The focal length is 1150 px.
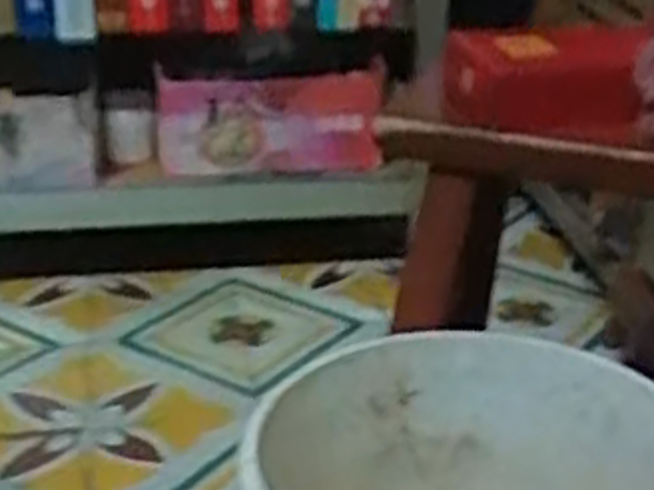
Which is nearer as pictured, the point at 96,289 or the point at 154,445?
the point at 154,445

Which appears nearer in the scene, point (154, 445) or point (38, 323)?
point (154, 445)

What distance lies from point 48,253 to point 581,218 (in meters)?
0.864

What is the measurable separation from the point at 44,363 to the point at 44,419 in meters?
0.160

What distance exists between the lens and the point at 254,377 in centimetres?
149.6

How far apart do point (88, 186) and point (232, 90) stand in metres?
0.355

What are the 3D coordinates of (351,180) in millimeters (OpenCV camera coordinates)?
(45, -117, 2080)

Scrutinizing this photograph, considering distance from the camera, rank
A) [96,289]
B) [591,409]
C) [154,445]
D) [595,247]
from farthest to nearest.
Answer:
[96,289], [595,247], [154,445], [591,409]

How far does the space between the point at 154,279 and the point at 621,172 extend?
91.5cm

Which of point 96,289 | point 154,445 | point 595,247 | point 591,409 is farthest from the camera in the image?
point 96,289

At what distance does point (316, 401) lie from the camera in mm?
852

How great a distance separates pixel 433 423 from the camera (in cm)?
90.6

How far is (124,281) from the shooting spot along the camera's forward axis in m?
1.800

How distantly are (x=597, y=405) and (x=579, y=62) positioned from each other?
1.053 ft

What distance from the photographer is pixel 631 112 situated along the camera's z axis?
3.370 ft

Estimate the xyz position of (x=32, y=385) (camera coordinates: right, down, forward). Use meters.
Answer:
(-0.366, 0.176, 1.458)

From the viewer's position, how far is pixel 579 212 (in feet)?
4.977

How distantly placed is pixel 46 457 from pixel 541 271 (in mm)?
850

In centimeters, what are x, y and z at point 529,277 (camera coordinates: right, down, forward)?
(31.6, 5.1, 178.4)

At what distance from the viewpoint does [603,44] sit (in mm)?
1036

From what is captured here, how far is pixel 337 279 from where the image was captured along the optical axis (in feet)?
6.071

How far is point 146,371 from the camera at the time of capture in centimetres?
150.3

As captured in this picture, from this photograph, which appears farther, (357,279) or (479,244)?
(357,279)
